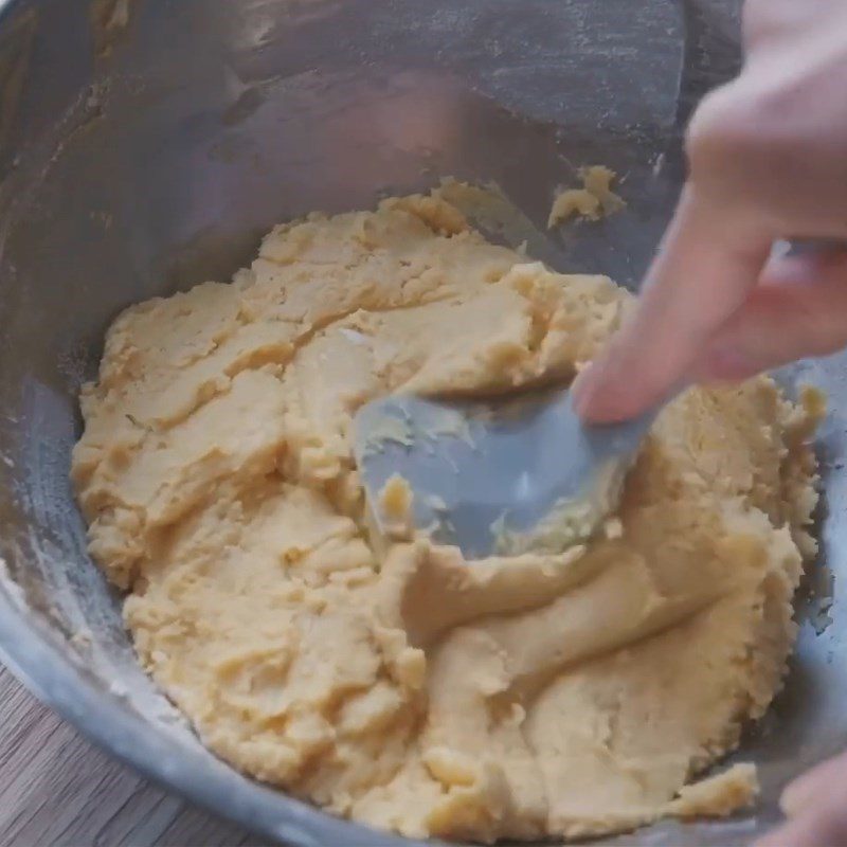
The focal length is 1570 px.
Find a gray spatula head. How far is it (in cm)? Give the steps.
Pixel: (497, 468)
Endpoints: (357, 455), (622, 481)
Apparent size = sqrt((622 - 357)**2 + (481 - 455)**2) = 266 px
Real size ~ 8.0 cm
Depth = focal length * real size / apparent size = 1570 * 8.0 / 266 = 47.2 cm
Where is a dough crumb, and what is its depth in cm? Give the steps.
Pixel: (718, 794)
Endpoints: (670, 811), (757, 779)
Apparent size = sqrt((757 - 670)**2 + (811 - 779)**2) = 93 px
Real size ~ 2.5 cm
Depth = focal length * real size / apparent size = 1570 * 2.5 / 93 = 42.2 cm
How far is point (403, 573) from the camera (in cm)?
44.6
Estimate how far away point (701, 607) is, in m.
0.47
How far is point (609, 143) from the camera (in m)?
0.56
